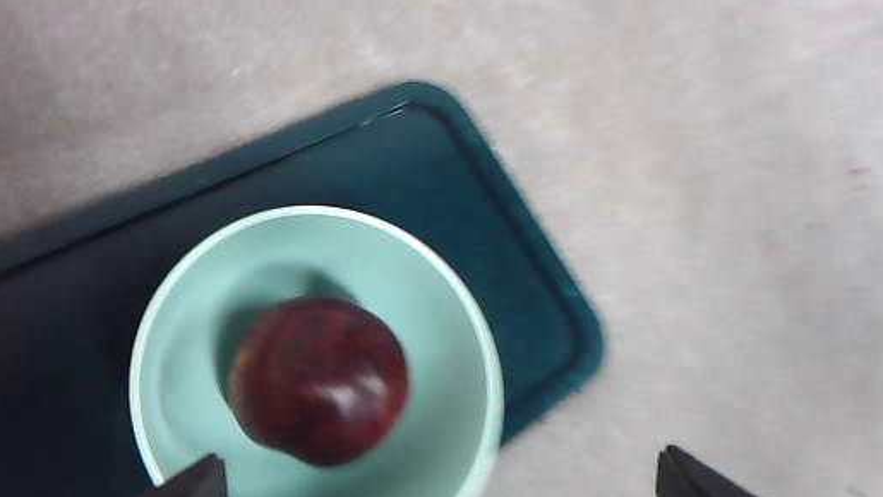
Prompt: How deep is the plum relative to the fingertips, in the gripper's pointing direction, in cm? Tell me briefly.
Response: Still 13 cm.

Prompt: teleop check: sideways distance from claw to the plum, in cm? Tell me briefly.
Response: It's 4 cm to the left.

